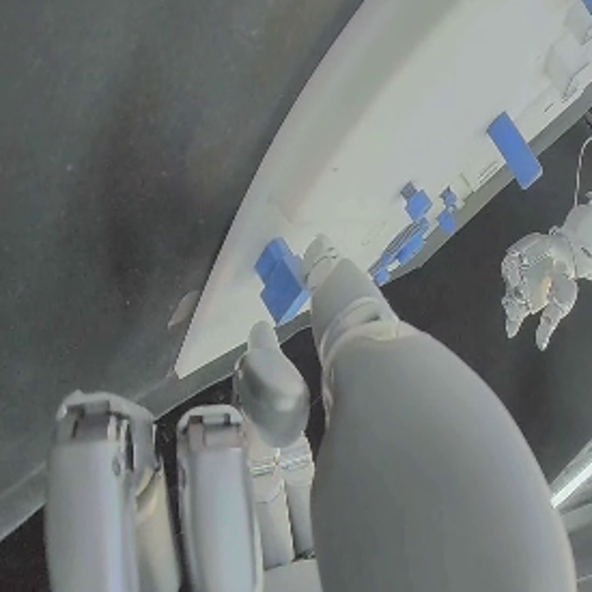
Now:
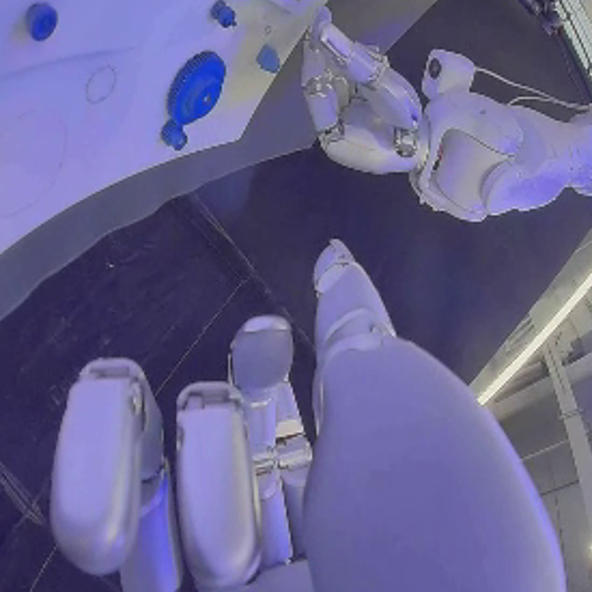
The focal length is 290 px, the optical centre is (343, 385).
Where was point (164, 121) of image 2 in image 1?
[374, 259]
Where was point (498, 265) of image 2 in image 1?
[570, 388]
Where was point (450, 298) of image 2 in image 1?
[524, 416]
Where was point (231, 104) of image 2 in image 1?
hidden
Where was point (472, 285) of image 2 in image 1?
[545, 405]
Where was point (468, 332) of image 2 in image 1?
[537, 450]
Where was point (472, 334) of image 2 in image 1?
[540, 453]
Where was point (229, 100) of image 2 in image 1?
hidden
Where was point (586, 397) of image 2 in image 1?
out of view
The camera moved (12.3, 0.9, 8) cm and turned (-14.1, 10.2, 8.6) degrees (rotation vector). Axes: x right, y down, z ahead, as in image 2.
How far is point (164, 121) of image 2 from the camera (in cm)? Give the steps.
Match in image 1: (374, 259)
Lens distortion: too large to triangulate
Estimated depth ~ 19.3 cm
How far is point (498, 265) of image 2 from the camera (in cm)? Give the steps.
Match in image 1: (570, 388)
Lens distortion: too large to triangulate
Estimated depth ~ 116.6 cm
